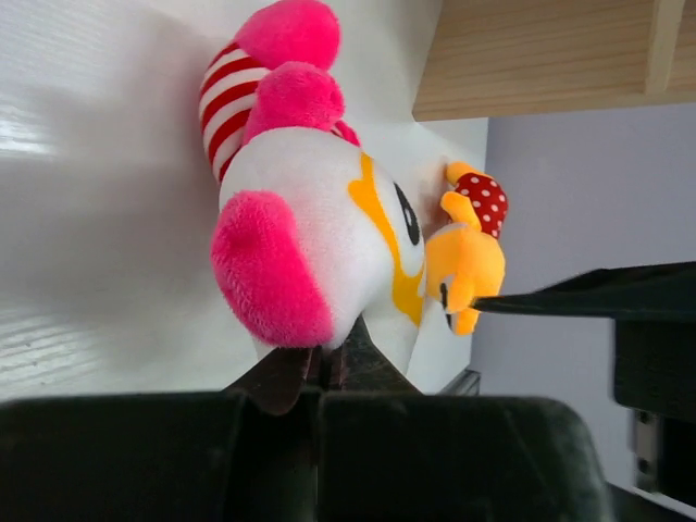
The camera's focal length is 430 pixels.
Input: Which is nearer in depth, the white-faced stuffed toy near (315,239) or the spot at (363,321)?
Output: the white-faced stuffed toy near (315,239)
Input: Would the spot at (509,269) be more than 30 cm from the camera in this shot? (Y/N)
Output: Y
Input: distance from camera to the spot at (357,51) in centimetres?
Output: 34.0 cm
